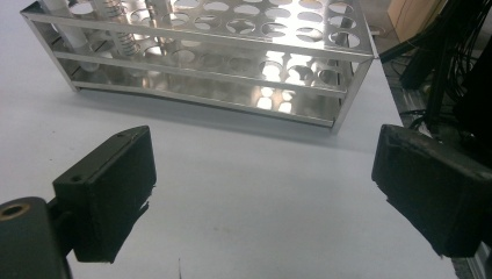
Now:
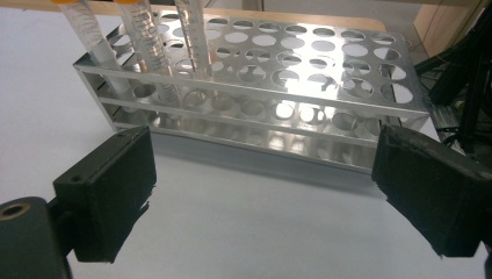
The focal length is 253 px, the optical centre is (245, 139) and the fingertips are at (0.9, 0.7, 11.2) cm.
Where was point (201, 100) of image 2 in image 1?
[162, 53]
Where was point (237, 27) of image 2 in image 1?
out of view
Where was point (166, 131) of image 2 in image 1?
[129, 90]
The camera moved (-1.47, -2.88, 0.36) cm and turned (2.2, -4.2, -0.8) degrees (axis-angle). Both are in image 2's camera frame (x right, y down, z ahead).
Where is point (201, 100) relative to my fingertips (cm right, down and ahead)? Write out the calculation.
Match in image 1: (162, 53)
Lens distortion: small
Without the rotation = (162, 53) rotated by (-2.2, 4.2, 0.8) degrees = (184, 64)
Disparity in y = 64 - 100 = -36 px
Pixels from centre = 64 - 139 = -75 px
Depth = (focal length × move down - pixels from centre × move ahead) / disparity = (253 × (-2.88) - (-75) × 0.36) / (-36) = (-728.64 - (-27)) / (-36) = -701.64 / (-36) = 19.5 cm
Right of the camera = (x - centre x) × depth / focal length = (201 - 245) × 19.5 / 253 = -3.4 cm
Down from the camera = (y - centre y) × depth / focal length = (100 - 139) × 19.5 / 253 = -3.0 cm
Offset = (right, down, depth) - fingertips = (-3.4, -3.0, 19.5) - (0.9, 0.7, 11.2) = (-4.3, -3.7, 8.3) cm
Would closing now pinch that exact spot? no
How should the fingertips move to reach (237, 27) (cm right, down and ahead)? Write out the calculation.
Match in image 1: out of view, so can't triangulate
Depth ≈ 21.9 cm
Right of the camera = (x - centre x) × depth / focal length = (237 - 245) × 21.9 / 253 = -0.7 cm
Down from the camera = (y - centre y) × depth / focal length = (27 - 139) × 21.9 / 253 = -9.7 cm
Offset = (right, down, depth) - fingertips = (-0.7, -9.7, 21.9) - (0.9, 0.7, 11.2) = (-1.6, -10.4, 10.7) cm
Would closing now pinch that exact spot? no
